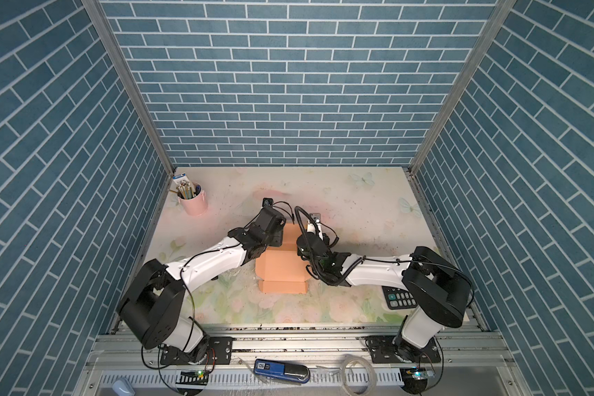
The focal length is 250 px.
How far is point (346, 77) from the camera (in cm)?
91.8
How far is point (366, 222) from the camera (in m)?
1.046
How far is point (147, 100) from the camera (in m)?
0.992
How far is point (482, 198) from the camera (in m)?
0.847
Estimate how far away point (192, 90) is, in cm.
95.8
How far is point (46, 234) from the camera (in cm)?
60.5
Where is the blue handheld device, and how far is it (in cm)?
(264, 368), 69.2 cm
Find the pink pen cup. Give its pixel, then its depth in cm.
(197, 205), 104.2 cm
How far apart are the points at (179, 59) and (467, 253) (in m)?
1.225
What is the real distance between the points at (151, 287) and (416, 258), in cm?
52.6
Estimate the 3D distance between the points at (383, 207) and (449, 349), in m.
0.529
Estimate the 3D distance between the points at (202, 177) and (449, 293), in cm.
105.3
